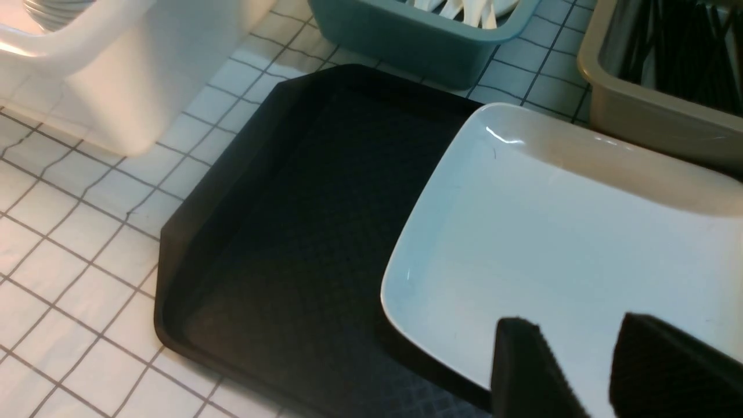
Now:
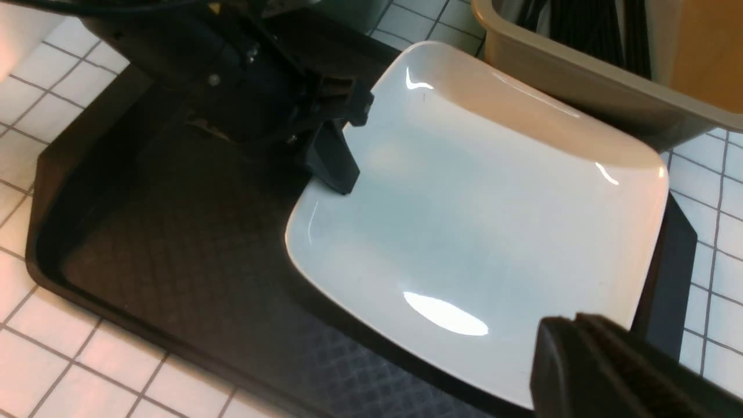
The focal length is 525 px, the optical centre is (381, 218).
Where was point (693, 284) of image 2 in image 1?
out of view
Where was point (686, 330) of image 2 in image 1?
out of view
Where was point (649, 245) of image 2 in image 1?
out of view
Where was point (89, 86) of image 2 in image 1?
[222, 150]
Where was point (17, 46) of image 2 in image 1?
[163, 117]
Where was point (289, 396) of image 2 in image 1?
out of view
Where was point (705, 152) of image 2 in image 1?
out of view
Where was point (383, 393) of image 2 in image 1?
out of view
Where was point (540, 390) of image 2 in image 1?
on the gripper
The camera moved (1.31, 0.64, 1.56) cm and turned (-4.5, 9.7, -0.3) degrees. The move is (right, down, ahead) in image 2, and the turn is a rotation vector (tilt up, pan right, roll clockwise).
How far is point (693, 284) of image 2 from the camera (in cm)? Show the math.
In image 1: out of view, so can't triangulate
Depth ~ 41.5 cm
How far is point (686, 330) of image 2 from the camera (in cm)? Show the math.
In image 1: out of view, so can't triangulate
Depth ~ 39.5 cm
